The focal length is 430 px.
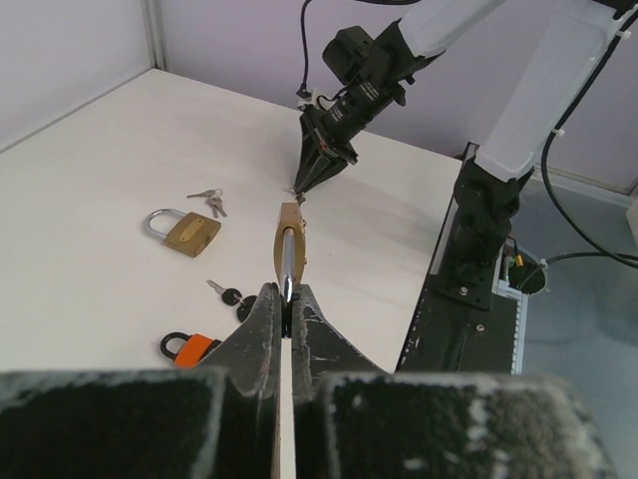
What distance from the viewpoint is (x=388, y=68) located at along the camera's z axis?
0.549m

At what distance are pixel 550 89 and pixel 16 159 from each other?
769 millimetres

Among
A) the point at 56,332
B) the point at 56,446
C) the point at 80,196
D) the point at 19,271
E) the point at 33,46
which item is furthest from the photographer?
the point at 33,46

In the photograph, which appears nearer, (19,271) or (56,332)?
(56,332)

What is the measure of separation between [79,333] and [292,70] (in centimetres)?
66.2

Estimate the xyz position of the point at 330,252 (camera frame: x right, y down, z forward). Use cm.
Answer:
(1.5, 1.9, 60.5)

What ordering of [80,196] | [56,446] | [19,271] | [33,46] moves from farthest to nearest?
[33,46] > [80,196] > [19,271] > [56,446]

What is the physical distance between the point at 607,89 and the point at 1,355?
3.005 ft

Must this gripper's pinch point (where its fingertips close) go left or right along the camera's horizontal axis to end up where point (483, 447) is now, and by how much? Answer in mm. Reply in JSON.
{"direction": "right", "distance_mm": 23}

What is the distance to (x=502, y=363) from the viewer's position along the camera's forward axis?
0.504m

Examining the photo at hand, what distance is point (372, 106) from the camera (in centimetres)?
59.9

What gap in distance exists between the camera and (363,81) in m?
0.583

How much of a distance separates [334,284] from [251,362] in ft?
1.596

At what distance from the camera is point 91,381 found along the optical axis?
0.109 ft

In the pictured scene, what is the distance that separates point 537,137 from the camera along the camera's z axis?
47.4 cm

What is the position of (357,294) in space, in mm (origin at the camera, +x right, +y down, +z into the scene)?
(48, 71, 556)

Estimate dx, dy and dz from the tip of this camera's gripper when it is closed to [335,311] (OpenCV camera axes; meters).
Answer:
(0.030, 0.071, 0.384)

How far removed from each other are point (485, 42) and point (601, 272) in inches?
16.19

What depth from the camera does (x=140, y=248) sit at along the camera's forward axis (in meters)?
0.567

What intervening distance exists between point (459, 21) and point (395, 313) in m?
0.344

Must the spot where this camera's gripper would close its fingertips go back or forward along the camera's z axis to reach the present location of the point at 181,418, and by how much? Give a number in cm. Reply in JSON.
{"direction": "back", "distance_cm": 11.7}

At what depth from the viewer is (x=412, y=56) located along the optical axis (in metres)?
0.525

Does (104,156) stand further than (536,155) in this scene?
Yes

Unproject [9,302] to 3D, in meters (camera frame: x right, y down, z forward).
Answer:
(-0.369, 0.075, 0.484)

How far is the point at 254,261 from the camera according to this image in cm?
57.6

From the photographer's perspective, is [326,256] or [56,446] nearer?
[56,446]

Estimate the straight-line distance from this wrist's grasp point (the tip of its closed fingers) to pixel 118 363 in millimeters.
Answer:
383
